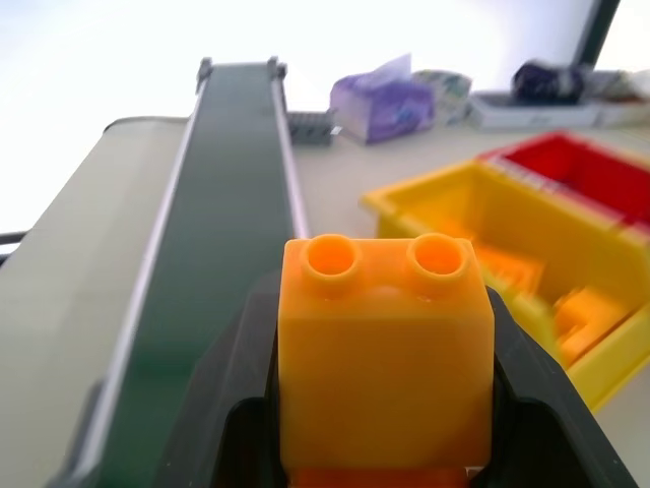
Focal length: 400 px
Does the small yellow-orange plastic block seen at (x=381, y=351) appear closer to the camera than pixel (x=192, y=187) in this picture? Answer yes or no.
yes
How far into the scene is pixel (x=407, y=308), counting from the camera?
6.1 centimeters
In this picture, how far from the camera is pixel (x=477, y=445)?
6.2 centimeters
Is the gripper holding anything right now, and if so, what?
An orange toy building block
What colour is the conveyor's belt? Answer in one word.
Green
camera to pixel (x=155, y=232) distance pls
24.7 centimeters
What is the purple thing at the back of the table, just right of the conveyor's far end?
It's a box of tissues with one tissue sticking out of the top.
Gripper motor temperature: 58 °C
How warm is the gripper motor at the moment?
58 °C
